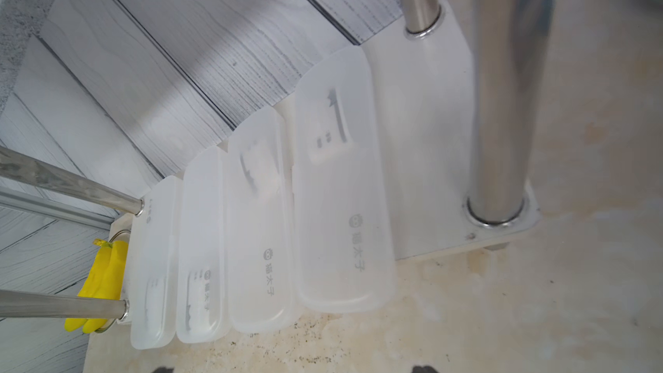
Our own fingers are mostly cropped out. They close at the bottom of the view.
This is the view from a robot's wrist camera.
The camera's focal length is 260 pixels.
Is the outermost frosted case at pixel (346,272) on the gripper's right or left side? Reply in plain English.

That's right.

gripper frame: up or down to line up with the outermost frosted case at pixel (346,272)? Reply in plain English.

Move the gripper down.

